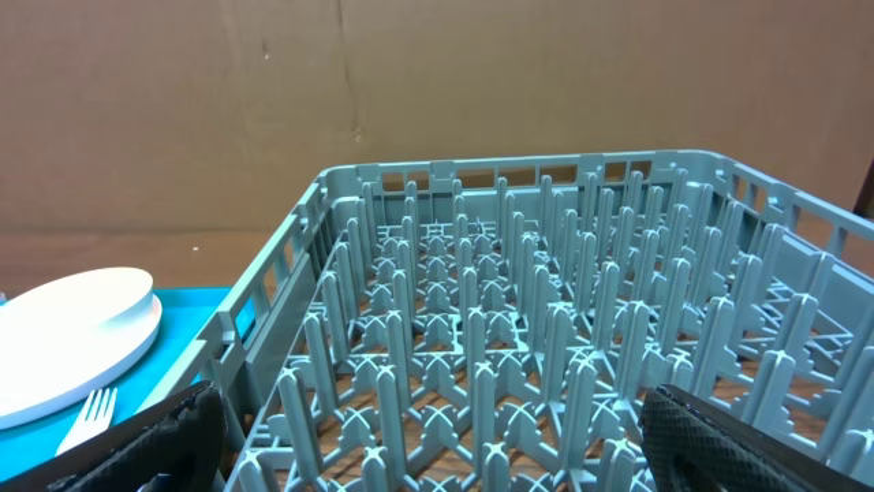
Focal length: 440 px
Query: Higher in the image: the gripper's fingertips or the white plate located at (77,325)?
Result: the white plate located at (77,325)
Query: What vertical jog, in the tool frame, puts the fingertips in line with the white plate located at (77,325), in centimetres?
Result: down 14
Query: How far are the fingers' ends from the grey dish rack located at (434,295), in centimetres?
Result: 33
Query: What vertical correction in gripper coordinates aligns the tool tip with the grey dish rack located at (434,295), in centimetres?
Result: down 15
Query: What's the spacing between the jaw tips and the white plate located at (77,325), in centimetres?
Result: 40
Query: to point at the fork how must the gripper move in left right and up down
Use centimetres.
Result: left 25, then down 18
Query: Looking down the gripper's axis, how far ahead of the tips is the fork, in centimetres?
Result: 16
